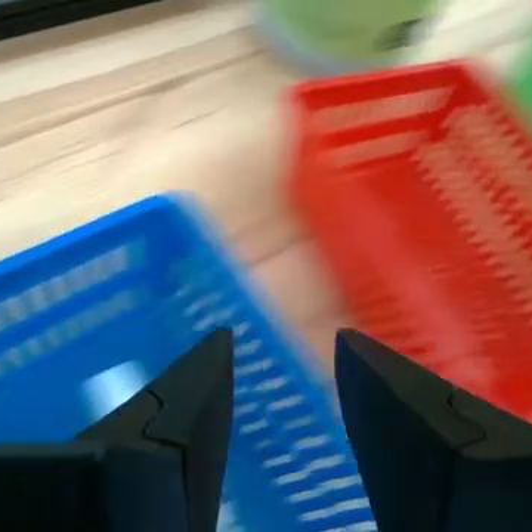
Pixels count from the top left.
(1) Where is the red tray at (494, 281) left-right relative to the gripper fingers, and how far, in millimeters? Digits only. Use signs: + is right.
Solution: +111
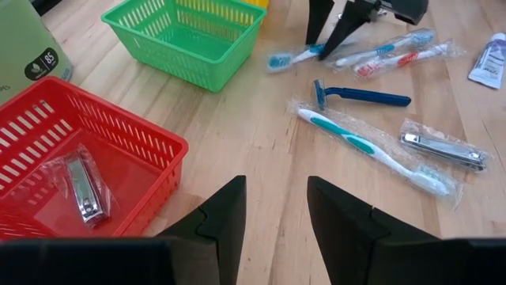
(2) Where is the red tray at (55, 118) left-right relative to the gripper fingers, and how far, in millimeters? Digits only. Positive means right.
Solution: -195
